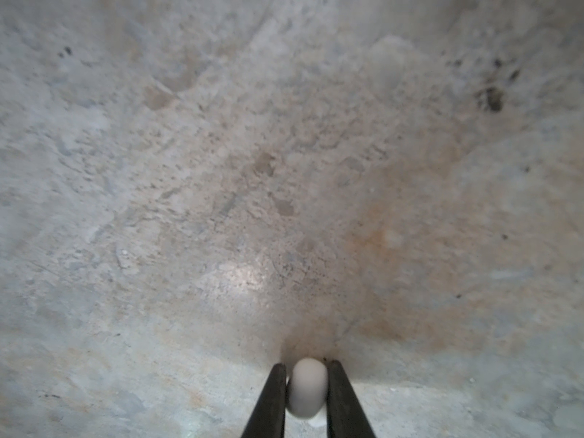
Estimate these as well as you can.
Depth of the point at column 481, row 204 from the viewer? Roughly is fine. 68 mm
The point at column 425, row 222: more than 170 mm from the lens or not? no
Which one's nearer, the point at column 354, row 91 or the point at column 421, row 366? the point at column 354, row 91
Find the distance between the point at column 506, row 405 and the camera. Roughly is fine. 85 mm
Depth to the point at column 531, row 266, please. Roughly is fine. 70 mm
please estimate depth for the point at column 530, row 334
Roughly is fine. 76 mm
